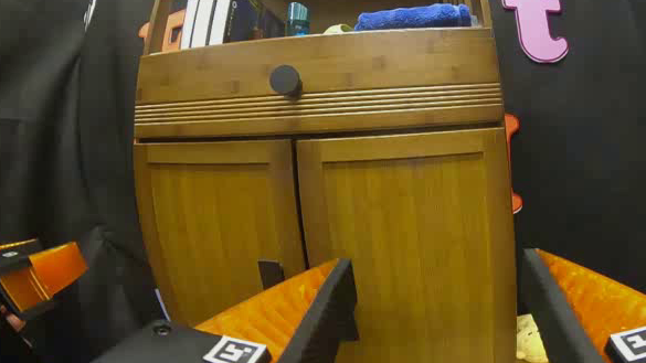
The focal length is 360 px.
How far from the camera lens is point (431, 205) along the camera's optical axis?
456mm

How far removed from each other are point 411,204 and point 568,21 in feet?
2.713

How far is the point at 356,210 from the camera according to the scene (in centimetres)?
48.0

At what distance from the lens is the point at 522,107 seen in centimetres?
78.2

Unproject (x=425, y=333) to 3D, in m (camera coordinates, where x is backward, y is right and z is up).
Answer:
(-0.486, 0.134, -0.274)

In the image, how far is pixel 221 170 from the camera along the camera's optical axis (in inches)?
20.37

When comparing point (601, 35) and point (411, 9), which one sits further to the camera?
point (601, 35)

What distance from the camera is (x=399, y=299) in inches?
19.14

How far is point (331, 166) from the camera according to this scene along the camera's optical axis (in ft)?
1.569

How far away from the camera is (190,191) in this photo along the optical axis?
535mm

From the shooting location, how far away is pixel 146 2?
2.988ft

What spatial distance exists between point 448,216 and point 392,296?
15.9 centimetres

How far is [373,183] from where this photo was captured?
0.469m

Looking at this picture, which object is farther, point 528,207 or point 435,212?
point 528,207

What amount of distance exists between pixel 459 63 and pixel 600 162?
64.9 centimetres

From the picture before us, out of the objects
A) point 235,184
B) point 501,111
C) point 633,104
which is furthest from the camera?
point 633,104

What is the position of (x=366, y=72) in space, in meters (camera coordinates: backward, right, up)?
(-0.452, 0.055, 0.166)

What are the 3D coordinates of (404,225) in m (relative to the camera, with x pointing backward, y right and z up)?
(-0.468, 0.107, -0.070)

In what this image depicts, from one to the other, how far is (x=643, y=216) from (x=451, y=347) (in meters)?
0.734

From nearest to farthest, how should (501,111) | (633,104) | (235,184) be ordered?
(501,111) → (235,184) → (633,104)

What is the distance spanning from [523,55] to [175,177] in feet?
2.909

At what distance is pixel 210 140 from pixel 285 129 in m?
0.128

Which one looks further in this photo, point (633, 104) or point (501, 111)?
point (633, 104)
